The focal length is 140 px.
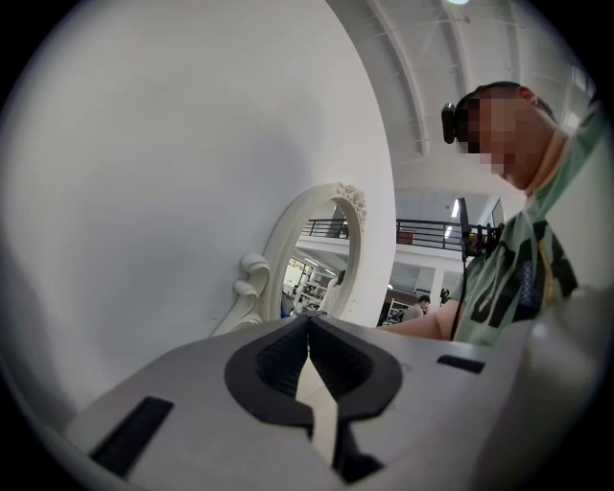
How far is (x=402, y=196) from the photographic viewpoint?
4.557 metres

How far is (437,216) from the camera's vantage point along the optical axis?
379.9cm

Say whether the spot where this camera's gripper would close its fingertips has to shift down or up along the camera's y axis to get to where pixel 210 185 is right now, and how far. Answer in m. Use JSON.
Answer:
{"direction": "up", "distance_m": 0.168}

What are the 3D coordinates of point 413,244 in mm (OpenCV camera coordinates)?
(2910, -44, 3434)

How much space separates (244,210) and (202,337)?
0.961 feet

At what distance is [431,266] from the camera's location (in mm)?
2811

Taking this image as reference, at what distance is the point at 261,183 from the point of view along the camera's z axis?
317mm

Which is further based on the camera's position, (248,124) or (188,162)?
(248,124)

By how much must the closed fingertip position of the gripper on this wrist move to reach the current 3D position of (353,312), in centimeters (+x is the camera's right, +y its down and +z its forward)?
(26.7, 33.4, 66.7)

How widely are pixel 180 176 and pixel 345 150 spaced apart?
2.129 feet

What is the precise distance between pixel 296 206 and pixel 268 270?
18.0 centimetres

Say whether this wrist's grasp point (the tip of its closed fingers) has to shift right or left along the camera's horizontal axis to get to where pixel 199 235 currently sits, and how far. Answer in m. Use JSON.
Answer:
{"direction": "left", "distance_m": 0.207}

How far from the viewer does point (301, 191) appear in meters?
0.414

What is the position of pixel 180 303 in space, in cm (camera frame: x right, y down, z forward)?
(-23.7, 11.0, 21.3)

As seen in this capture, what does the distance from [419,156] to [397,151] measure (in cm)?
75.0

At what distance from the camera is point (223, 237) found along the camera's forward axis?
0.882 feet

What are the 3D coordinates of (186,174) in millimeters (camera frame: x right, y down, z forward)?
(-212, -128, 199)

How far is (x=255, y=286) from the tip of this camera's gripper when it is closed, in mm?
229

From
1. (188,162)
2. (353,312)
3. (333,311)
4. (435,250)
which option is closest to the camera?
(188,162)

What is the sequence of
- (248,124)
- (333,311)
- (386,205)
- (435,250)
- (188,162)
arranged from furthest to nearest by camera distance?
(435,250), (386,205), (333,311), (248,124), (188,162)

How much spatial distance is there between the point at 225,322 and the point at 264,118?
0.492m

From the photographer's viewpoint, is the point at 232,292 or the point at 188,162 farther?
the point at 232,292

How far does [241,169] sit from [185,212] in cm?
14.5

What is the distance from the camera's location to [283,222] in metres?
0.353

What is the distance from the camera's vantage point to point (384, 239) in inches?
50.37

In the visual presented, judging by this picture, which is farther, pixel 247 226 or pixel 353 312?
pixel 353 312

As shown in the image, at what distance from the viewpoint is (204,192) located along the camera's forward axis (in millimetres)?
230
